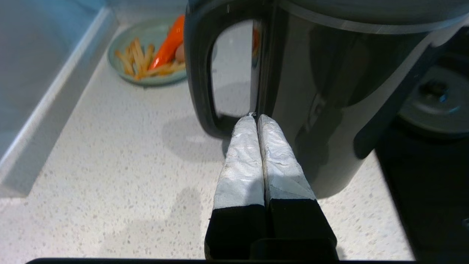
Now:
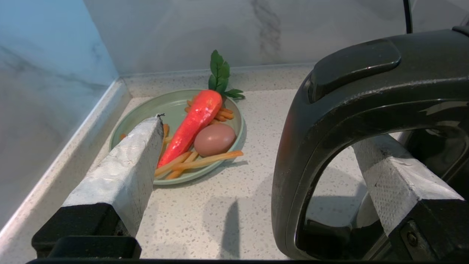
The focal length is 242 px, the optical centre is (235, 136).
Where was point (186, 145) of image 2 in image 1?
[169, 56]
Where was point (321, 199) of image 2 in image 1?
hidden
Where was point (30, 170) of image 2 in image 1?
[49, 68]
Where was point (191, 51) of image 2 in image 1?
out of view
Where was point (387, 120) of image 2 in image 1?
on the gripper
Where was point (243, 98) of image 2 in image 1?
hidden
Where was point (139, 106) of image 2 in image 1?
[128, 29]
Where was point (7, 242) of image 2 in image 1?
[44, 113]
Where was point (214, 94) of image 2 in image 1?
hidden
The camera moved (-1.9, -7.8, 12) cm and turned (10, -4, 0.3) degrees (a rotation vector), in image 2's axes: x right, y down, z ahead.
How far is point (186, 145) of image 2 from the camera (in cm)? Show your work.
Match in image 1: (169, 56)
Lens distortion: small
Without the rotation = (169, 56) rotated by (-10, 4, -0.3) degrees = (189, 102)
Shift in y = 102 - 145 = -43 px
Pixels from centre = 102 - 136 = -34 px
Depth = (focal length · move down - pixels from centre · move ahead) / shift = (242 · (-7.8) - (-34) · 12) / (-43) = (-1887.6 - (-408)) / (-43) = -1479.6 / (-43) = 34.4 cm
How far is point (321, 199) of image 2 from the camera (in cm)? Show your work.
Match in image 1: hidden, so can't triangulate
Depth by eye ≈ 28.7 cm
